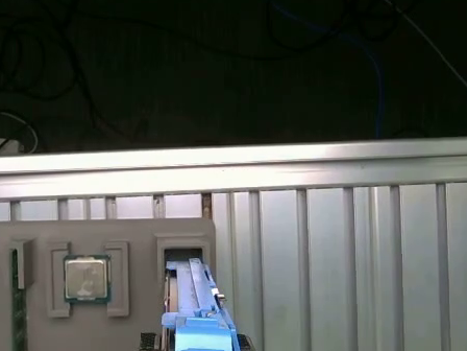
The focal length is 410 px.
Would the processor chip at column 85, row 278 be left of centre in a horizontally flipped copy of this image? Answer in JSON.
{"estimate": "no"}

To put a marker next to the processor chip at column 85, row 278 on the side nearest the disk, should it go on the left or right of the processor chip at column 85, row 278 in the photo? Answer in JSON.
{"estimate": "right"}

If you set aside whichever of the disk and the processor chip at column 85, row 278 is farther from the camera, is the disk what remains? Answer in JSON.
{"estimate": "yes"}

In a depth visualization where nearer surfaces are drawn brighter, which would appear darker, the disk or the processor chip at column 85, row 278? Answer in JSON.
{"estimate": "the processor chip"}

